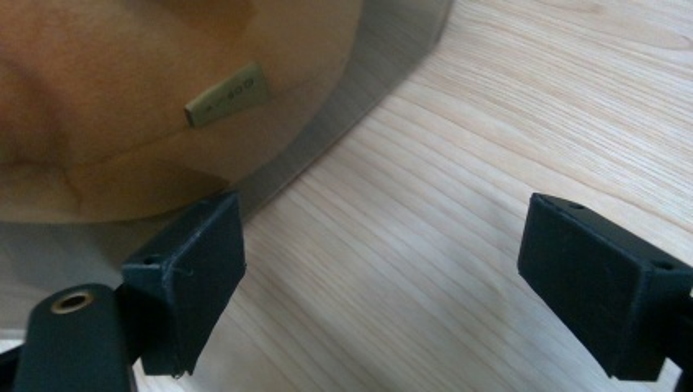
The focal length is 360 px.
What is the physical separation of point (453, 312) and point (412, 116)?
78 mm

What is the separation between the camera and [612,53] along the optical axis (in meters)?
0.158

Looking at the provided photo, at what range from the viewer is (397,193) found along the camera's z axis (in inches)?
5.03

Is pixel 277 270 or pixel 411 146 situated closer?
pixel 277 270

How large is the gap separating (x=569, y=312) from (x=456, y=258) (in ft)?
0.134

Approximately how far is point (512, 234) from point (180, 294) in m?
0.101

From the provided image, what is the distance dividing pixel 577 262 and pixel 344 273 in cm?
6.5

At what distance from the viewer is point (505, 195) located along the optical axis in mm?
126

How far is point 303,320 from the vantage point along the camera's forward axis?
10.7 centimetres

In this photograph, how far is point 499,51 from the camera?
0.162m

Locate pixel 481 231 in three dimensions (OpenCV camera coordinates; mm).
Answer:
(46, 12, 119)

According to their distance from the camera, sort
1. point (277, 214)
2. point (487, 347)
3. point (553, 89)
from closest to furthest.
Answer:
point (487, 347), point (277, 214), point (553, 89)

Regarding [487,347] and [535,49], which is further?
[535,49]

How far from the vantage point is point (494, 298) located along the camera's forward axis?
0.356 feet

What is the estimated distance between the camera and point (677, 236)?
0.116 meters

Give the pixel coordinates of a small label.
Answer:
[229,97]

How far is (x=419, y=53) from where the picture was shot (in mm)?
161

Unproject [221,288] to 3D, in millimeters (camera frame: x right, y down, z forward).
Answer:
(-28, 21, 81)
